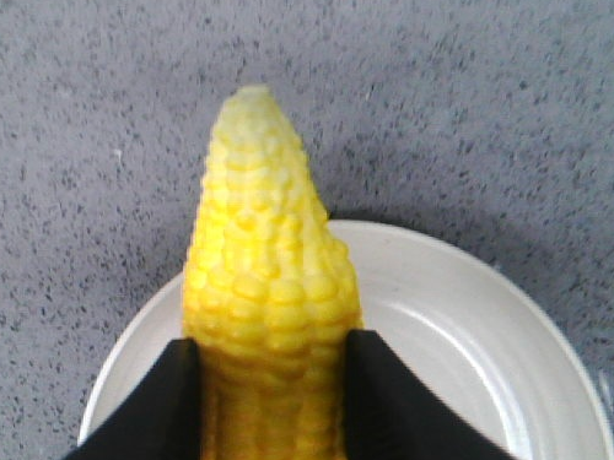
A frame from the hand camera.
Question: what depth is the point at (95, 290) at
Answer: Estimated at 10.2 inches.

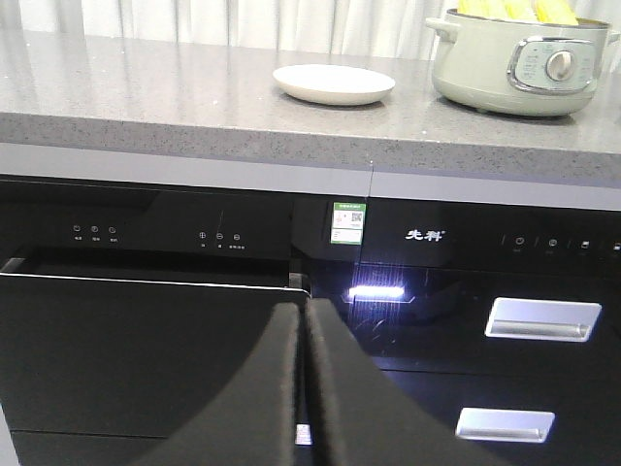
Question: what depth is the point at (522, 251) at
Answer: Estimated at 27.1 inches.

